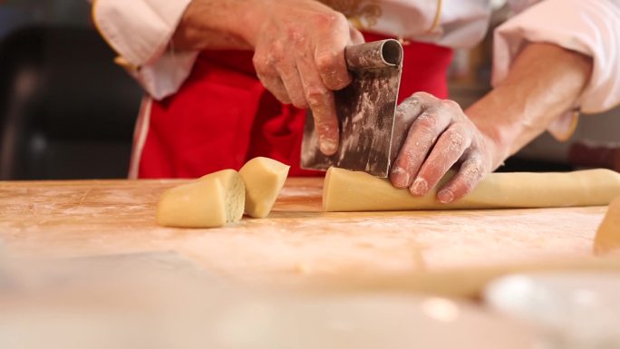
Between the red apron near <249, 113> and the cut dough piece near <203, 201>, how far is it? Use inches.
Roughly 13 in in a straight line.
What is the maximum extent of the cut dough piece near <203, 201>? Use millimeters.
around 79 mm
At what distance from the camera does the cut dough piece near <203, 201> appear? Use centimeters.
I'd say 85 cm.
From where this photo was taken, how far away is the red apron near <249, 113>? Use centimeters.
116 cm.
